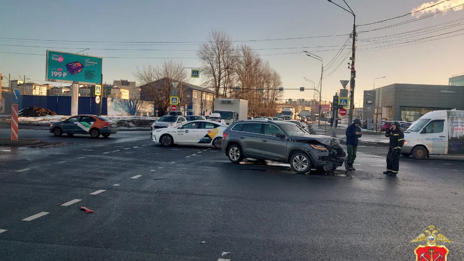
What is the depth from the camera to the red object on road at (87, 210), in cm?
643.0
